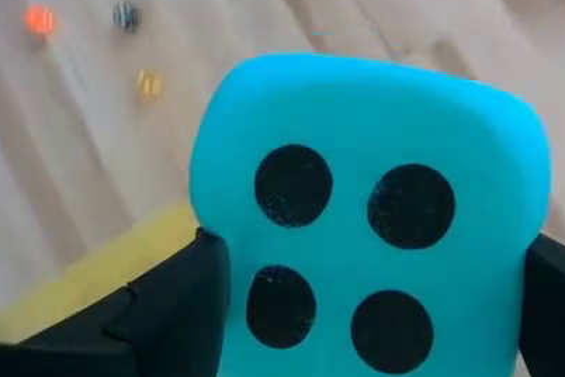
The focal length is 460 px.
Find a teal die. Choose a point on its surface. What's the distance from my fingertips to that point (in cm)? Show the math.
Where the fingertips would meet: at (377, 251), depth ≈ 10.9 cm
Teal die: at (370, 239), depth ≈ 9.3 cm
Ahead = object depth - fingertip depth = 9.3 - 10.9 = -1.6 cm
Right of the fingertips ≈ -0.3 cm
Down from the fingertips ≈ -0.5 cm
Straight-line distance = √(ahead² + right² + down²) = √((-1.6)² + (-0.3)² + (-0.5)²) = 1.7 cm
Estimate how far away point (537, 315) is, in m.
0.086
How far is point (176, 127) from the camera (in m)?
0.342
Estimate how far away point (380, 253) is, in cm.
9.2
